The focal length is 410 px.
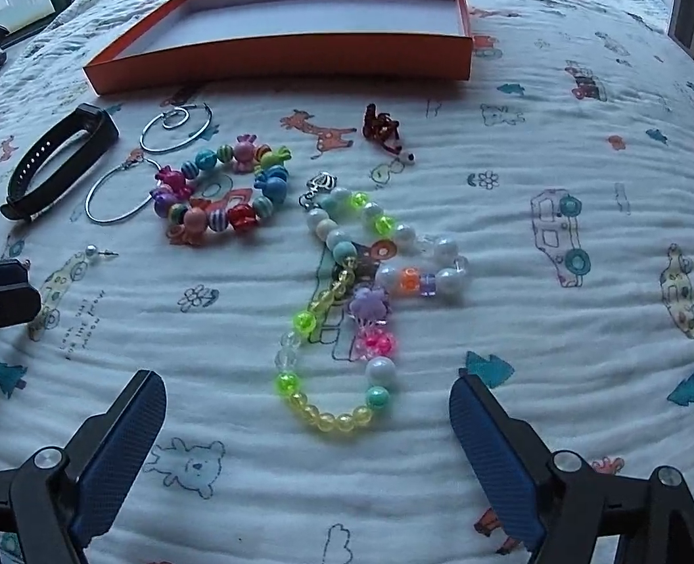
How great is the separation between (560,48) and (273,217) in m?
0.282

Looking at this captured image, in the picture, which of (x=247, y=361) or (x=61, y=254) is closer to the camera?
(x=247, y=361)

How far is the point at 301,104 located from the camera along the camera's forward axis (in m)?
0.224

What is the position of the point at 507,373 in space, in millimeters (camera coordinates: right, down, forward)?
(55, 31, 127)

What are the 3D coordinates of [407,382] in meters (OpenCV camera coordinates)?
(0.020, 0.033, 0.129)

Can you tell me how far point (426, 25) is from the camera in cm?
27.7

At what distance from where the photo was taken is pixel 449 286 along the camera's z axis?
0.145 meters

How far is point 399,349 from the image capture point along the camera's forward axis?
0.135 m

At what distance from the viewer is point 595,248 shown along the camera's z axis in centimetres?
15.2

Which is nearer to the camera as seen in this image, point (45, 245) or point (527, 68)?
point (45, 245)

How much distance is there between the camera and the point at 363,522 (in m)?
0.103

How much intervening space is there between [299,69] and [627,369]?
9.58 inches

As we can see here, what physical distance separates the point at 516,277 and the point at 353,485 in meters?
0.096

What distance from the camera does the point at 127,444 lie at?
0.082 meters

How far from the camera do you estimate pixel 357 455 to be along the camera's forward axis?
0.116 m

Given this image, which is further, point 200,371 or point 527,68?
point 527,68

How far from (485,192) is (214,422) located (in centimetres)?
14.6

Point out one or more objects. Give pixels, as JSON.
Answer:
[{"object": "pastel bead strand", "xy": [349, 307]}]
